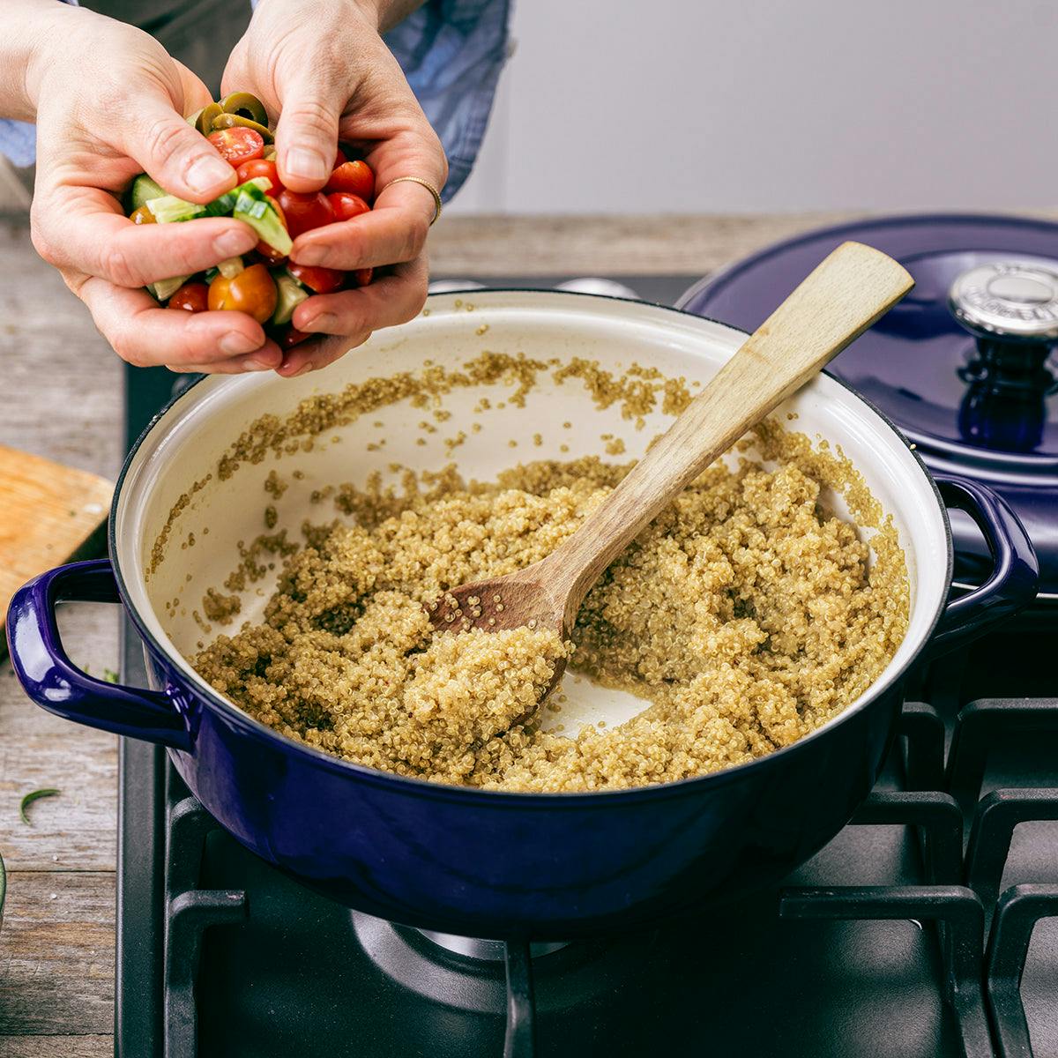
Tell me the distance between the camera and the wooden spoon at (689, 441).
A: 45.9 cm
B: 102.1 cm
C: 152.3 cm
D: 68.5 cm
D
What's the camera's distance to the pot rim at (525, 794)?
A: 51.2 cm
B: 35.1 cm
A
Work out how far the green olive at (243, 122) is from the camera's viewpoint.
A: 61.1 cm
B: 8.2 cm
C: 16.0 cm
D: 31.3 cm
A
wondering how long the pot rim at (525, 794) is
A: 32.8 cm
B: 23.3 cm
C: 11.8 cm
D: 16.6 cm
B
